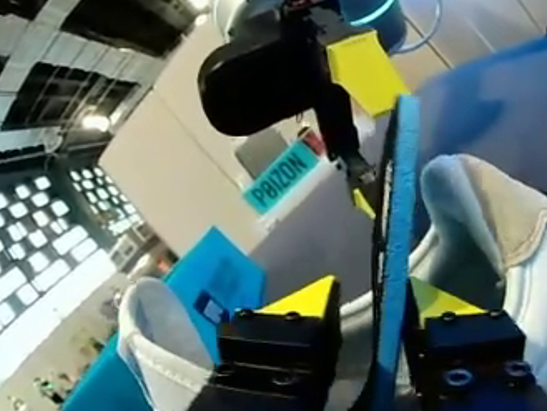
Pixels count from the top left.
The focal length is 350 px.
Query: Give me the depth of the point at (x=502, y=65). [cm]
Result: roughly 45.7 cm
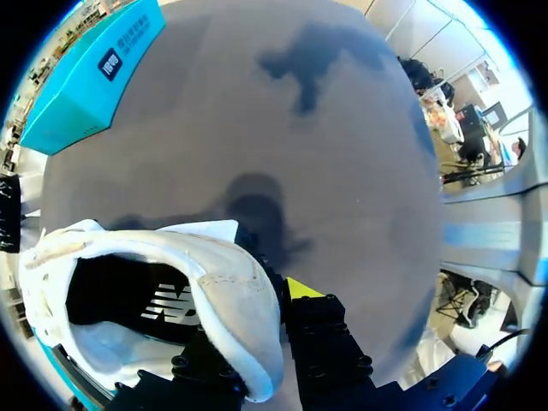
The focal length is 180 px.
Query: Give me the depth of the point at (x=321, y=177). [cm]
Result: roughly 22.5 cm
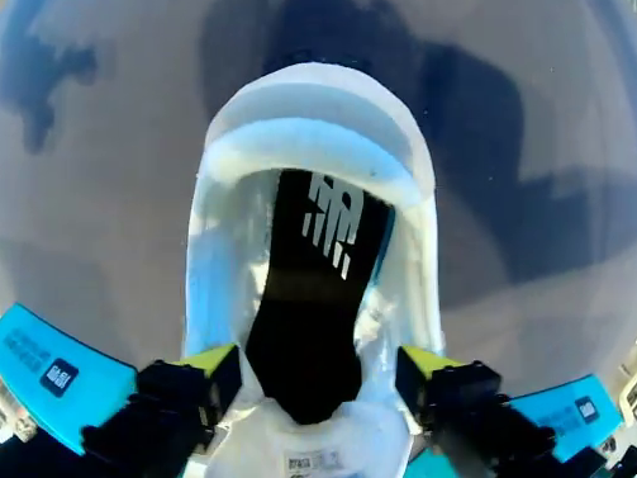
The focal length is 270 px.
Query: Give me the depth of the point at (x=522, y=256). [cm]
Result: roughly 17.2 cm
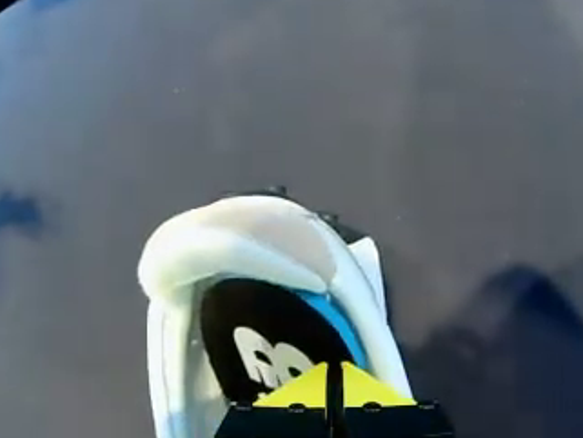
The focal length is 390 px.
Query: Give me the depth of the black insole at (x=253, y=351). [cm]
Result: roughly 12.2 cm
